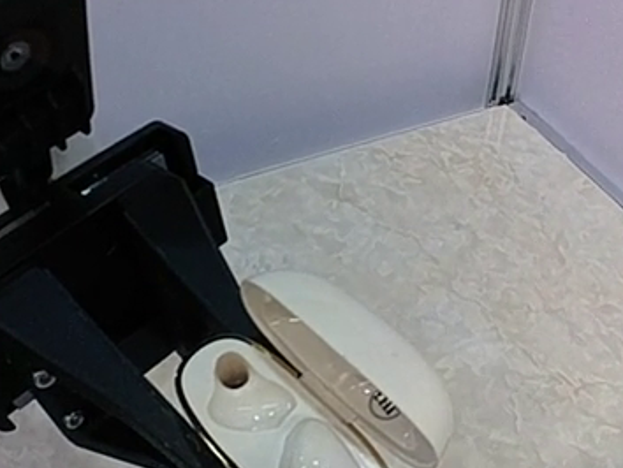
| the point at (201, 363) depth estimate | 124 millimetres |
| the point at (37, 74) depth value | 115 millimetres |
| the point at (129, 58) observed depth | 580 millimetres |
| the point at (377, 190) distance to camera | 662 millimetres |
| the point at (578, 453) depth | 434 millimetres |
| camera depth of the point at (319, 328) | 113 millimetres |
